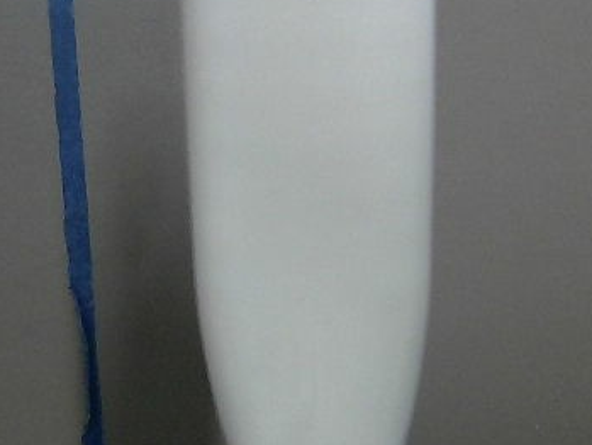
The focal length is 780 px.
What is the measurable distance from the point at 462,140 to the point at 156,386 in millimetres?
172

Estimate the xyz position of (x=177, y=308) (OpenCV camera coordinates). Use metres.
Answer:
(-0.051, 0.037, 0.332)

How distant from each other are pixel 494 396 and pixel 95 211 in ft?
0.655

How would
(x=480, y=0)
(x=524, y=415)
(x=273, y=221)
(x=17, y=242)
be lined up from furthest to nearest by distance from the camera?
1. (x=524, y=415)
2. (x=480, y=0)
3. (x=17, y=242)
4. (x=273, y=221)

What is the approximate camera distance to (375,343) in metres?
0.125

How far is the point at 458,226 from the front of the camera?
0.357m

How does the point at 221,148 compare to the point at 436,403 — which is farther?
the point at 436,403

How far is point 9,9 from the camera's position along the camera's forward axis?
304 millimetres

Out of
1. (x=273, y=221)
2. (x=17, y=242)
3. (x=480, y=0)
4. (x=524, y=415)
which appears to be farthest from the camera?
(x=524, y=415)

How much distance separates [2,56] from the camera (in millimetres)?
305

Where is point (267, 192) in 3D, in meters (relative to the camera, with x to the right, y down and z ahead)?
(-0.005, -0.005, 0.122)

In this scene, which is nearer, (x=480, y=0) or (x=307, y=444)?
(x=307, y=444)

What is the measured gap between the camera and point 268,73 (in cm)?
12.2

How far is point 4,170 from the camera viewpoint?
310mm

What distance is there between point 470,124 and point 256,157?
9.76 inches

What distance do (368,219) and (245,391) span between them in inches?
1.32

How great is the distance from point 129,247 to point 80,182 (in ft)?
0.110

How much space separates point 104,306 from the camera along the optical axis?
0.325 metres

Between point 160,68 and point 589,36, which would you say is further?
point 589,36

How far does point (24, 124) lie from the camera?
12.20 inches

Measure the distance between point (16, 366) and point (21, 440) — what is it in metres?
0.032

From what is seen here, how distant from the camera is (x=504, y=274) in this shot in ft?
1.197

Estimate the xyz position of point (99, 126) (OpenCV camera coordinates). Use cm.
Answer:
(-8.1, -3.9, 31.7)
